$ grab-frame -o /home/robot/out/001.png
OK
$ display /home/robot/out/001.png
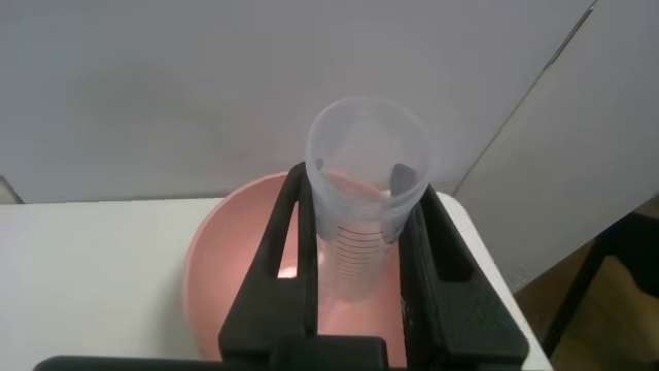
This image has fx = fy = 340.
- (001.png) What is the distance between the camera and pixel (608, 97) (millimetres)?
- 316 mm
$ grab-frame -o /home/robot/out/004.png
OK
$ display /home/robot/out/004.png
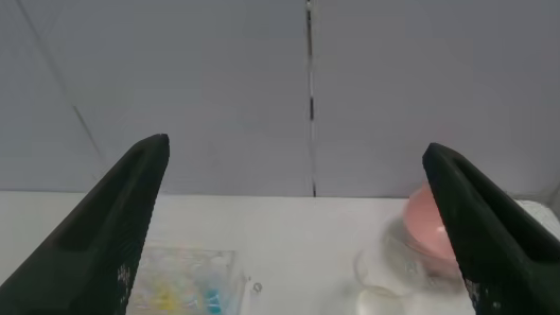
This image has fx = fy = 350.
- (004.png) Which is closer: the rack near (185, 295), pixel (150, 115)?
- the rack near (185, 295)
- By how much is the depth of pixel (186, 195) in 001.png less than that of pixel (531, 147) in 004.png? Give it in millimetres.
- 256 mm
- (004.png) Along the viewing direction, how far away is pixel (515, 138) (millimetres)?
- 531 mm
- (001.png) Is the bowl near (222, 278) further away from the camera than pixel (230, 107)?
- nope
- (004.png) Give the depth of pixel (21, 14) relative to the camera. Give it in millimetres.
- 478 mm
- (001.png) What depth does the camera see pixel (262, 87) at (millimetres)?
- 223 mm
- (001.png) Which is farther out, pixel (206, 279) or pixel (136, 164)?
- pixel (136, 164)
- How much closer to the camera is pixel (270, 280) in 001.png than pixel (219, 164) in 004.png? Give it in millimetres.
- 538 mm
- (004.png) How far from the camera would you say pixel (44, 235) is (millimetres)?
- 617 mm
